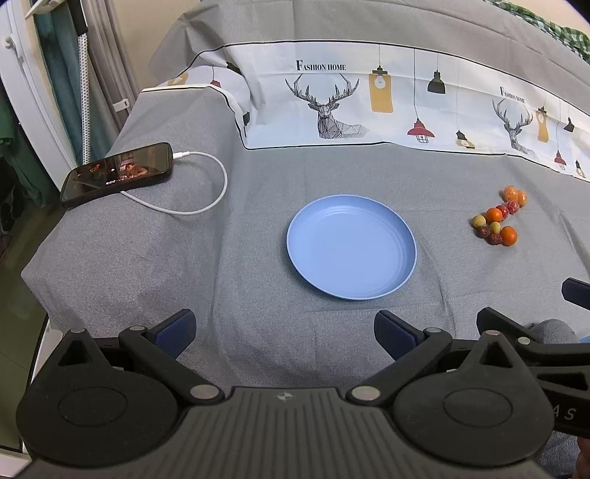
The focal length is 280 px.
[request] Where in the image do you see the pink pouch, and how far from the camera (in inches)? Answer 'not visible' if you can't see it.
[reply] not visible
[request] Find the empty light blue plate. Give the pixel, then the depth in inches. Answer 'not visible' if you can't see it.
[reply] (351,247), 16.2 inches
[request] Locate a patterned deer-print sheet and estimate the distance from the camera (inches). Answer 'not visible' if you can't see it.
[reply] (332,107), 24.4 inches
